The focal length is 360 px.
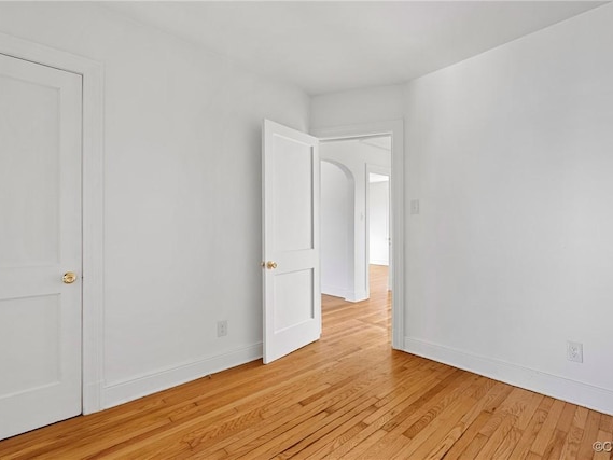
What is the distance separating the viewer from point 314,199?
3.67m

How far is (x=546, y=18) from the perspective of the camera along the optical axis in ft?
7.72

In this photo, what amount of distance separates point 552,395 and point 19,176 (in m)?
3.58

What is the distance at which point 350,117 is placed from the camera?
3.63m

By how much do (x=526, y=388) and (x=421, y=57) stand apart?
2.62 metres

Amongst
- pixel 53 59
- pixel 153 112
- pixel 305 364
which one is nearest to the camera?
pixel 53 59

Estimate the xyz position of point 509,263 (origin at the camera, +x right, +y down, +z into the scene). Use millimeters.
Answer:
(1522, 250, 2698)

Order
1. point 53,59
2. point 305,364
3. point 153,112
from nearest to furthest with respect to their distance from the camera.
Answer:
point 53,59
point 153,112
point 305,364

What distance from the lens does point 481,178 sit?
9.36 ft

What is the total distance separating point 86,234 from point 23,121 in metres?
0.71

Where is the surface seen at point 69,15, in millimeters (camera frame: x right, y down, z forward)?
(-1417, -1284, 2219)

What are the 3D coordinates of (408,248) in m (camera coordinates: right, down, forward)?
(0.96, 0.17, 3.38)

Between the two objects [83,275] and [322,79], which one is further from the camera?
[322,79]

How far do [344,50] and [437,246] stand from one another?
70.5 inches

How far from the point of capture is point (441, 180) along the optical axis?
3.13 meters

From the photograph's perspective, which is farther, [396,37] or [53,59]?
[396,37]

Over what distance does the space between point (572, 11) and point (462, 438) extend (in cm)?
268

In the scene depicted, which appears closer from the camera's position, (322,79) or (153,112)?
(153,112)

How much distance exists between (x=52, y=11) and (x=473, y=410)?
11.5 ft

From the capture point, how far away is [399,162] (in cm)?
341

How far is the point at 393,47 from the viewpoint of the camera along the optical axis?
108 inches

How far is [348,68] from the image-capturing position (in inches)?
124

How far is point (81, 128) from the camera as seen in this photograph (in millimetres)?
2267
